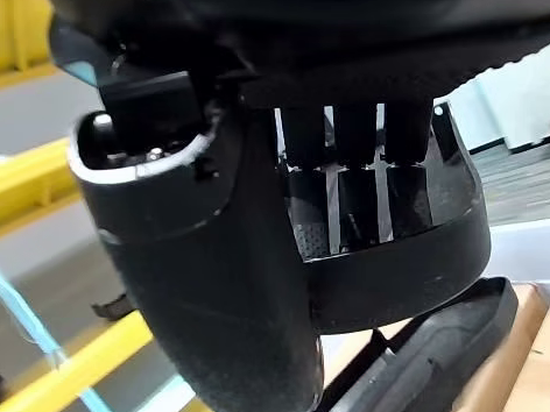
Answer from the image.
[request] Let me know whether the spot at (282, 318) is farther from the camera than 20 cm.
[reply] No.
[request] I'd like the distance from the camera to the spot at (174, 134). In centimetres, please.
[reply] About 6.2 cm.
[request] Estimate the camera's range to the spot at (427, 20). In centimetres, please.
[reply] About 4.8 cm.
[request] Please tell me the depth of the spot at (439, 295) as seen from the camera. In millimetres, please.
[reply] About 93 mm.
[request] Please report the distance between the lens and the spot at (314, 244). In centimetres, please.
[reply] About 10.2 cm.
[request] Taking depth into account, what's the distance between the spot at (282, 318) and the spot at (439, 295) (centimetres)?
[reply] About 4.7 cm.
